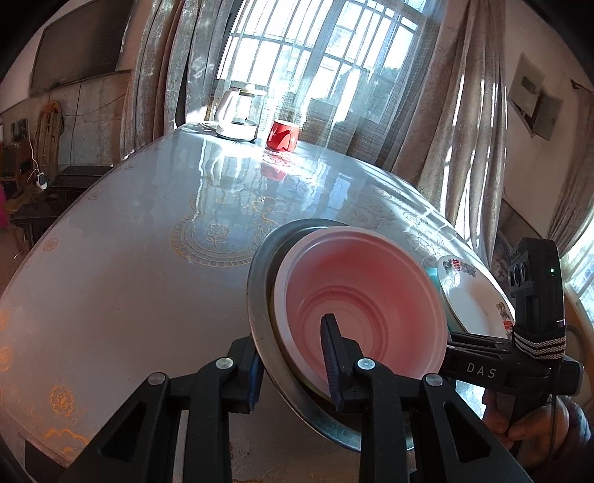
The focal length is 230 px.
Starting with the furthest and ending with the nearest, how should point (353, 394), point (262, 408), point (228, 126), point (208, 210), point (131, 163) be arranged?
point (228, 126), point (131, 163), point (208, 210), point (262, 408), point (353, 394)

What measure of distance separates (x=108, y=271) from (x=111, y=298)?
0.118ft

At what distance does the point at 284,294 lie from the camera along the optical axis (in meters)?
0.112

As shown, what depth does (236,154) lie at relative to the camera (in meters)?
0.512

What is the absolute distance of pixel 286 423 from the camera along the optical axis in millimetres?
136

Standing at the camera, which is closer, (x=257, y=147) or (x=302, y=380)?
(x=302, y=380)

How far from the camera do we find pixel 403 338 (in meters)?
0.142

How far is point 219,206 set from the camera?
31.6 centimetres

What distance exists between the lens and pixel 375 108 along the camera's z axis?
3.226 feet

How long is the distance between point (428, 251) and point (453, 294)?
0.538 ft

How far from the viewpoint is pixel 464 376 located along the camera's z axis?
9.6cm

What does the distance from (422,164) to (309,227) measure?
1190mm

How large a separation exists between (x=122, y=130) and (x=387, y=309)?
1.430 meters

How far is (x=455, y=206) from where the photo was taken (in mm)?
967

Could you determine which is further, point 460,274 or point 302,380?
point 460,274

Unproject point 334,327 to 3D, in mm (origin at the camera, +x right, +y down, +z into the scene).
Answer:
(19, 32, 104)

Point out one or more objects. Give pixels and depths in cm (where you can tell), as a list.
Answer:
- red cup [283,135]: 58.2 cm
- glass kettle [241,111]

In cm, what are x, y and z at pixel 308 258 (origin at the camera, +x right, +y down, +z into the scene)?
(0.8, -0.1, 14.1)
